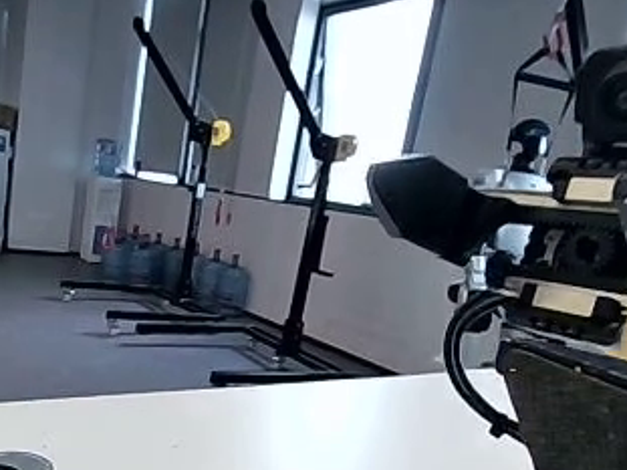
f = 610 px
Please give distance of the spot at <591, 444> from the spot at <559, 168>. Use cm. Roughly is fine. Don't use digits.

eighteen centimetres

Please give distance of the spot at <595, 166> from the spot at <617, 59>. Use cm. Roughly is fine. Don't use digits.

four centimetres

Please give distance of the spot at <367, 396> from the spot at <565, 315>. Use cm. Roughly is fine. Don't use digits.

fifty-eight centimetres

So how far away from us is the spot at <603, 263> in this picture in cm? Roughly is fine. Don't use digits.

twenty-three centimetres

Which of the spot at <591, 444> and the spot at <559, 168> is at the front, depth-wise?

the spot at <591, 444>

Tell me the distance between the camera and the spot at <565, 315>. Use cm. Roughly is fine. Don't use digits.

twenty-three centimetres

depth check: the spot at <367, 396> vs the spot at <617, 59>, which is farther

the spot at <367, 396>

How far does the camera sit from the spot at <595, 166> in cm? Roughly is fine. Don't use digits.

twenty-four centimetres

